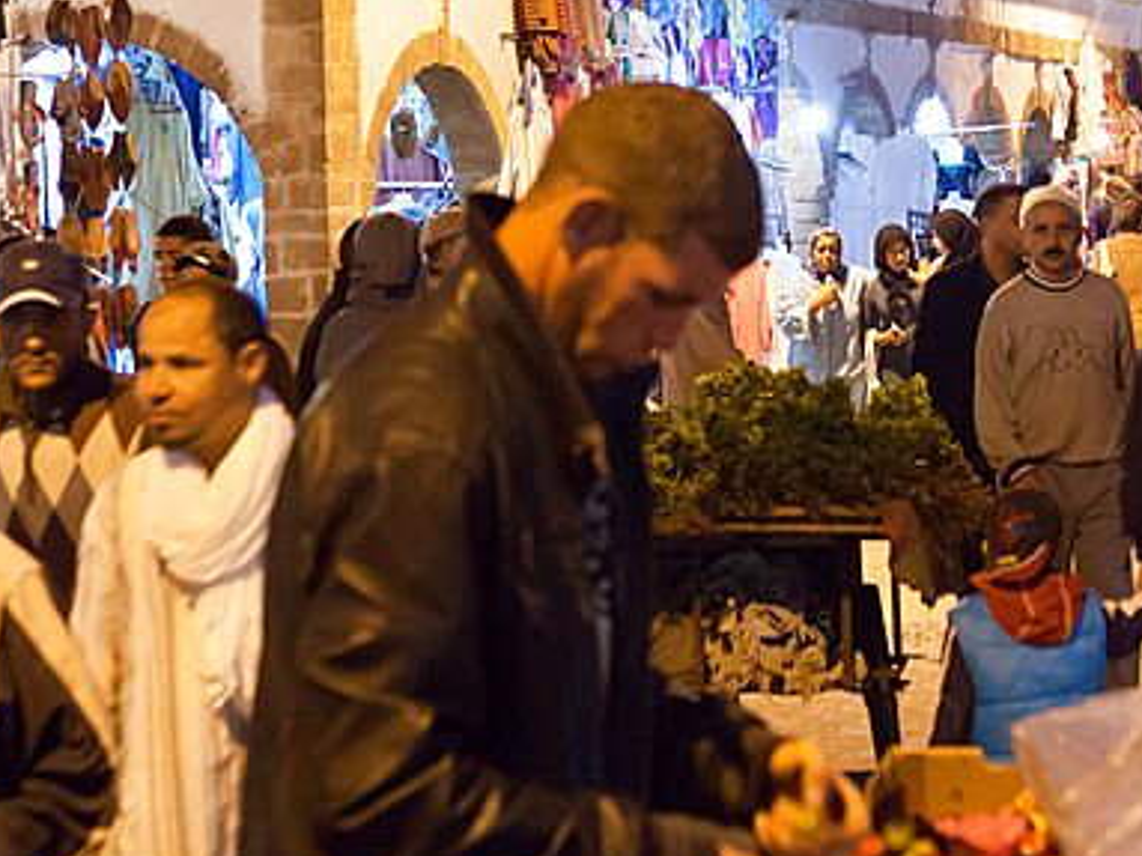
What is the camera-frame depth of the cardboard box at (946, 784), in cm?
356.4
